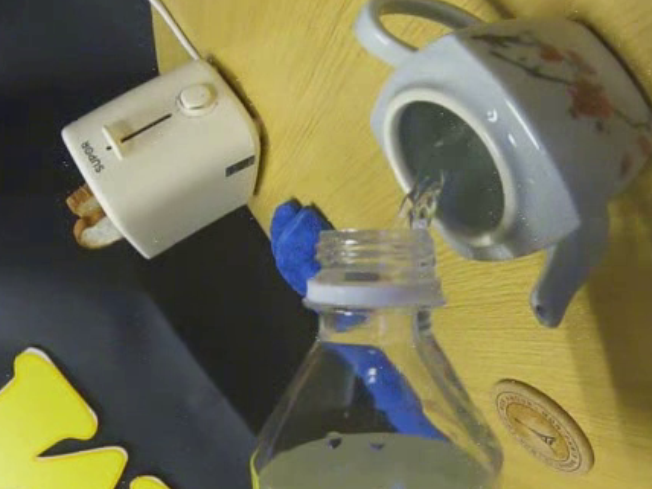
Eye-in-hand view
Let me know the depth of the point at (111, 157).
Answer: Around 371 mm.
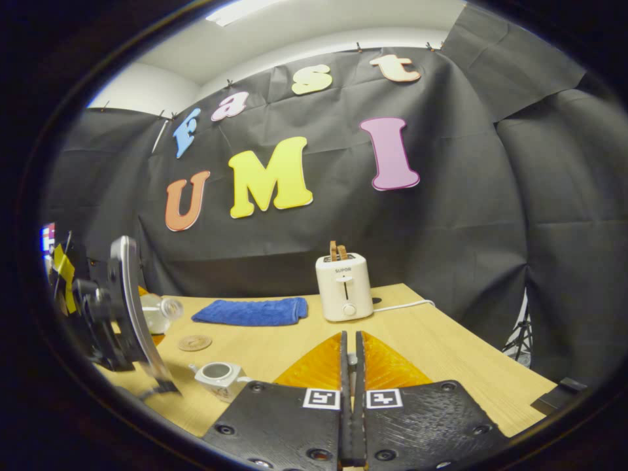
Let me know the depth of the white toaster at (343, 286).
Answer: Around 466 mm.
